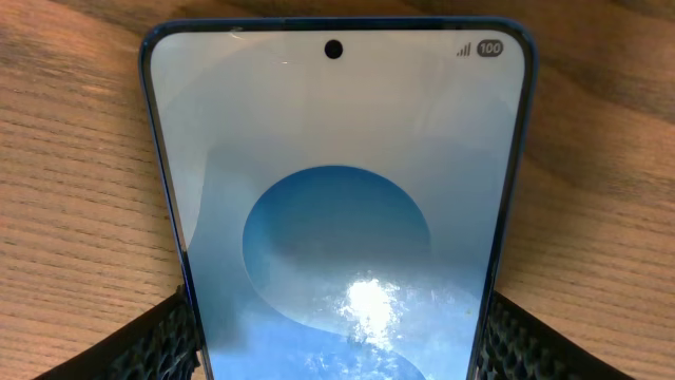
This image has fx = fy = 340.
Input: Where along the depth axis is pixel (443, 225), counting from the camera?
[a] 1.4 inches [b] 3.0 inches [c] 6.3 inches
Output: [b] 3.0 inches
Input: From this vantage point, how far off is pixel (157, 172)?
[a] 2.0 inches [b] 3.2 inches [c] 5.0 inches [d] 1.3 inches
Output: [b] 3.2 inches
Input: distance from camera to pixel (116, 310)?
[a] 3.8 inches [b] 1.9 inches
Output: [a] 3.8 inches
